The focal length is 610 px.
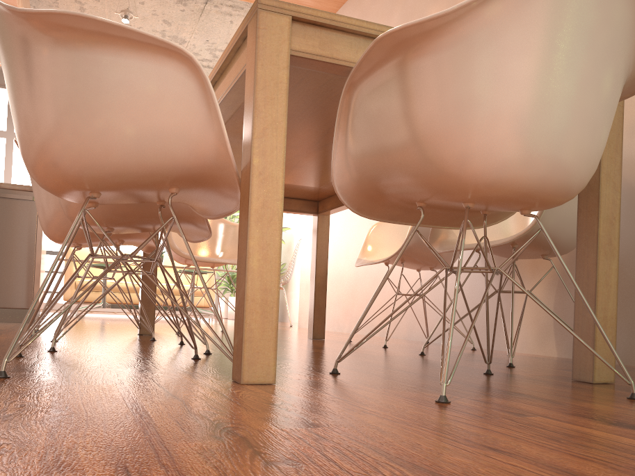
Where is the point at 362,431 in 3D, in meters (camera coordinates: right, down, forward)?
(0.06, 0.26, 0.80)

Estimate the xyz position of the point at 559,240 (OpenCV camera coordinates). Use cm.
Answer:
(88, 1, 226)

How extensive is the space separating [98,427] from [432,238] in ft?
6.54

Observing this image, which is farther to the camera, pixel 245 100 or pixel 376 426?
pixel 245 100

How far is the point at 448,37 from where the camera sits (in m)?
1.23

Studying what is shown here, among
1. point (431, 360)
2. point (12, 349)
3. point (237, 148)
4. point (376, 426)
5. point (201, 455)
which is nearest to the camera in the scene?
point (201, 455)

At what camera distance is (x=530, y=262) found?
298 centimetres

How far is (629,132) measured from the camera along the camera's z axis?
2.54 meters

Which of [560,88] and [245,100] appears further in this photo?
[245,100]

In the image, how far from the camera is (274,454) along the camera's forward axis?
2.11ft

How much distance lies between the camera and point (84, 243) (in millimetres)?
2704

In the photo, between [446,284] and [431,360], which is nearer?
[446,284]

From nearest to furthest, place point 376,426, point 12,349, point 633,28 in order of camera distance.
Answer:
point 376,426 → point 12,349 → point 633,28

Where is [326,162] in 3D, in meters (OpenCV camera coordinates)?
(0.04, -0.31, 2.63)

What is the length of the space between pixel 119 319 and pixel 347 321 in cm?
244

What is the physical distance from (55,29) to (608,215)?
1.40m

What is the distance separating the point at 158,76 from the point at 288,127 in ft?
2.82

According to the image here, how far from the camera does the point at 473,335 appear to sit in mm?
3329

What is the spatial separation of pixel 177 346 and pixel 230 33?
5.90 metres

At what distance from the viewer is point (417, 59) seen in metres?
1.28

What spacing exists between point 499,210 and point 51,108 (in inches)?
39.6

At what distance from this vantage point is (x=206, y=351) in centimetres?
202

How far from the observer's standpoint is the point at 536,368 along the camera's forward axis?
2.02 metres
